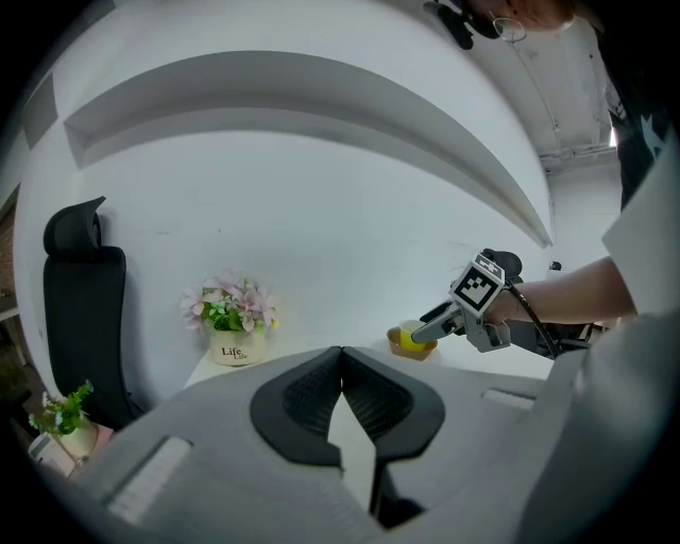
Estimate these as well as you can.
[INFO] point <356, 372> z-depth: 8.6 centimetres
[INFO] distance camera to point <350, 209>: 43.5 centimetres
[INFO] point <251, 213> range from camera: 35.8 centimetres
